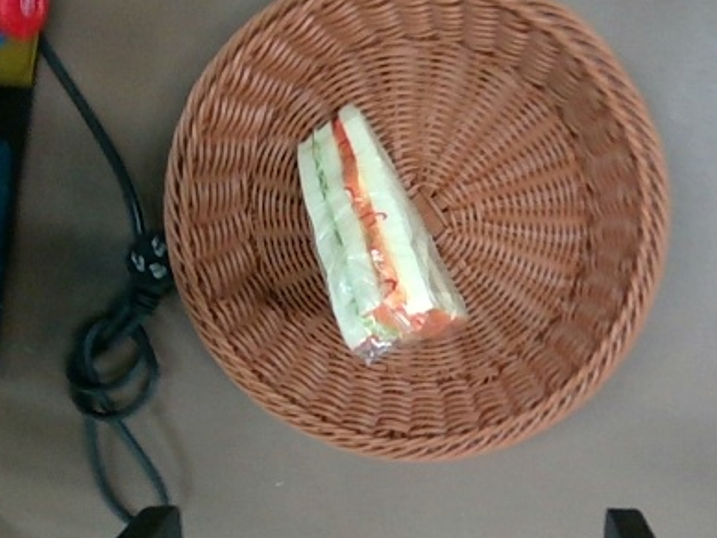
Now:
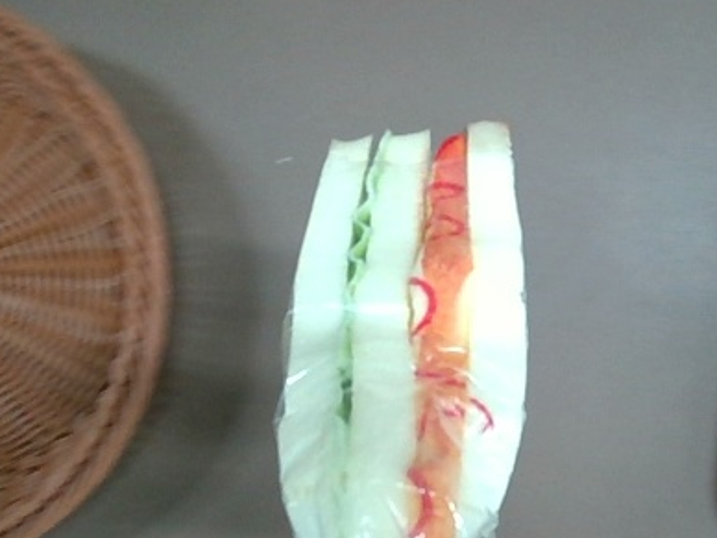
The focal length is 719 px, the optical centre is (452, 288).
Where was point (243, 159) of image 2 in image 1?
[696, 145]
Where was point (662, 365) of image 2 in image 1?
out of view
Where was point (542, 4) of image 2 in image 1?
out of view
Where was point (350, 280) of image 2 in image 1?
out of view
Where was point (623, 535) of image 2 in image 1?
out of view
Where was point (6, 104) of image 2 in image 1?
[512, 75]
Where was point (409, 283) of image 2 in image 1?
out of view
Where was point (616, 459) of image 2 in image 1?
out of view
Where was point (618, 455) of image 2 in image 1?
out of view
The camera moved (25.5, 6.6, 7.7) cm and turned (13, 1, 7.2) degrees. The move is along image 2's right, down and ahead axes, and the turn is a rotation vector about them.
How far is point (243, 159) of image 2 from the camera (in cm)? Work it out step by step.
In image 1: (696, 145)
Lens distortion: small
Corrected for the turn = (696, 145) rotated by (-13, -1, -7.2) degrees = (667, 282)
Disparity in x = 667 - 243 = 424 px
Pixels from centre = 667 - 452 = 215 px
Depth = (focal length × move right - pixels from centre × move ahead) / disparity = (719 × 25.5 - 215 × 7.7) / 424 = (18334.5 - 1655.5) / 424 = 16679 / 424 = 39.3 cm
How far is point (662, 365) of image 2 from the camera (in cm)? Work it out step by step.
In image 1: out of view, so can't triangulate
Estimated depth ≈ 39.0 cm
